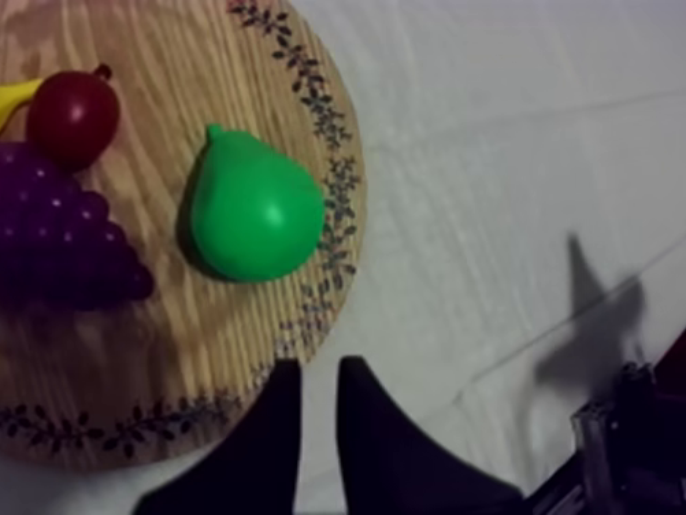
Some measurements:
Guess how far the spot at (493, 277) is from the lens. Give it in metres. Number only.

0.40

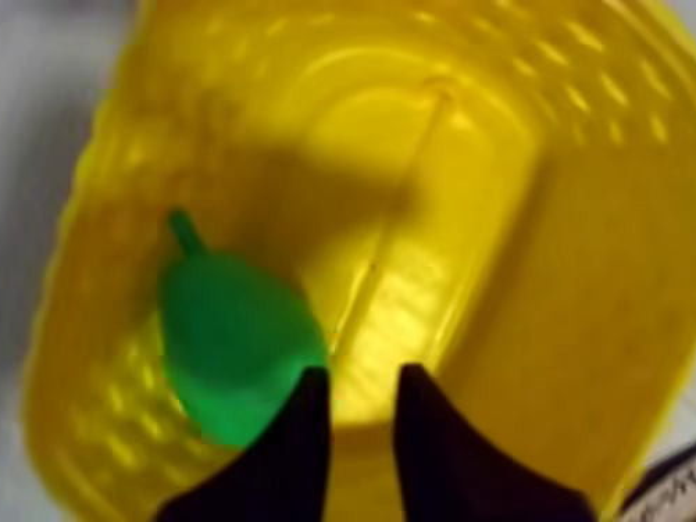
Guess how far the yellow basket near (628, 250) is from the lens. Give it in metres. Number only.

0.18

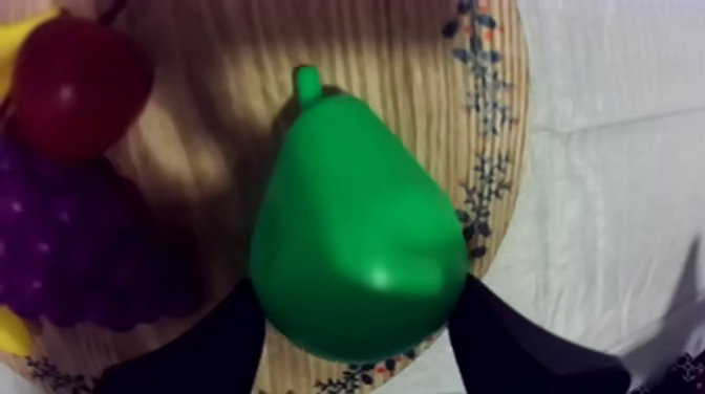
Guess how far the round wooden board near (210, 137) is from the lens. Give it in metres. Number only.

0.15

